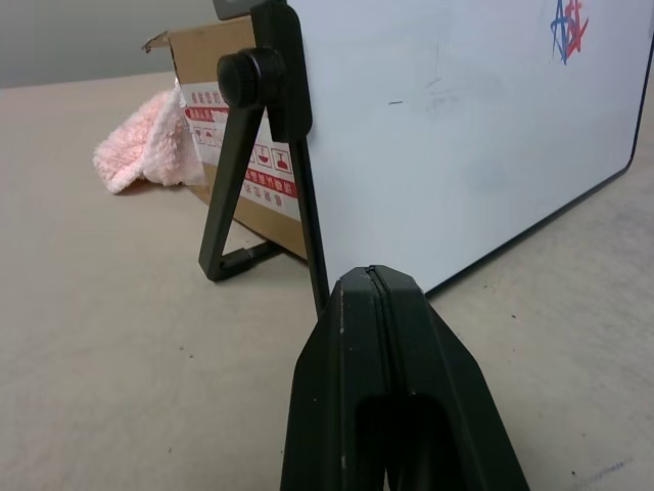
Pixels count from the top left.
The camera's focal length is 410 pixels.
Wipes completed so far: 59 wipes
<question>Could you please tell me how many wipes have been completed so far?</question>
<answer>59 wipes</answer>
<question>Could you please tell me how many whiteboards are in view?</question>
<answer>There is one whiteboard in view.</answer>
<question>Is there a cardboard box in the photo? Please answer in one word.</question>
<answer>Yes</answer>
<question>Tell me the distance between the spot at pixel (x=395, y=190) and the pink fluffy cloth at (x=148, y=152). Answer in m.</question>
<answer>0.200 metres</answer>
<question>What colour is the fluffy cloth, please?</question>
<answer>The fluffy cloth is pink.</answer>
